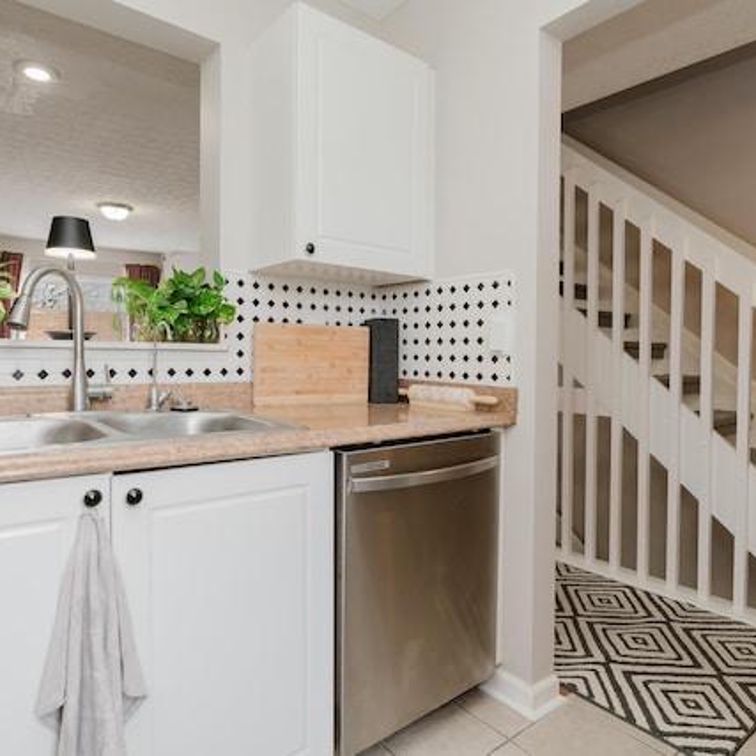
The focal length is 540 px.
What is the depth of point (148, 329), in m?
1.810
